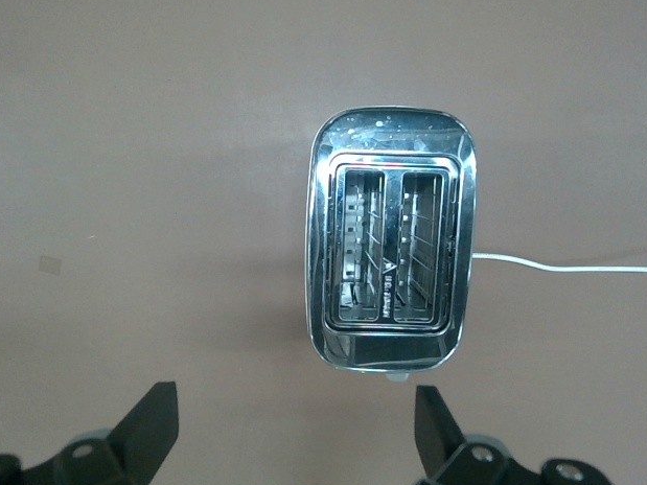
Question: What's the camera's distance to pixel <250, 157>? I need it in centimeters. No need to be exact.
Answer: approx. 54 cm

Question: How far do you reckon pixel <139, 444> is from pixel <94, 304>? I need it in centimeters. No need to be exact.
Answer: approx. 52 cm

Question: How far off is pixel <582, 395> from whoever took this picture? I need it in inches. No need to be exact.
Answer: approx. 23 in

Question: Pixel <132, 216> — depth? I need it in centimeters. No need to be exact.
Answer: approx. 55 cm

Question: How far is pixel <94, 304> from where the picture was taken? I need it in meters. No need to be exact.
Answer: approx. 0.57 m

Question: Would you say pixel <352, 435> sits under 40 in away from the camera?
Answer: yes

